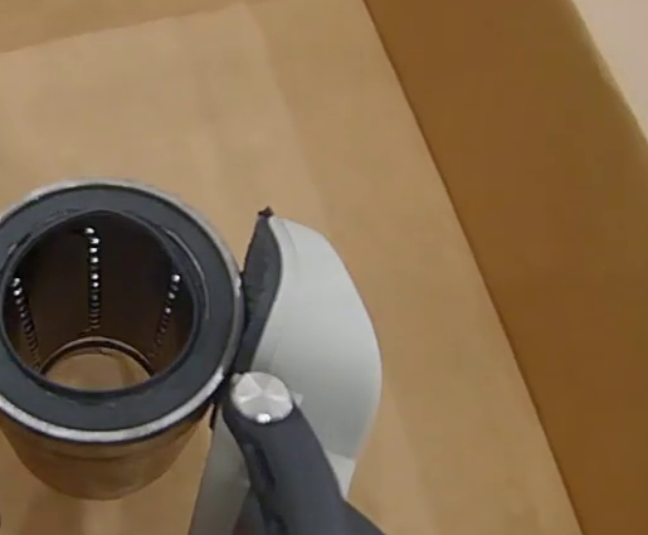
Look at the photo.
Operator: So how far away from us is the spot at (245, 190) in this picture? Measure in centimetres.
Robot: 19.8 cm or so.
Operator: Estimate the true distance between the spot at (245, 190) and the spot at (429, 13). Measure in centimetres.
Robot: Roughly 8.2 cm in a straight line.
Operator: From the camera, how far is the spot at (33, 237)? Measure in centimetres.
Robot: Roughly 10.0 cm from the viewpoint.
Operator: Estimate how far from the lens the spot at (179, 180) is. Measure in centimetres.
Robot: Looks like 19.1 cm.
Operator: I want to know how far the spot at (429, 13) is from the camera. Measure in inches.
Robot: Somewhere near 8.2 in.
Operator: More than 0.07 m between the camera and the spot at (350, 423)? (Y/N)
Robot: Y
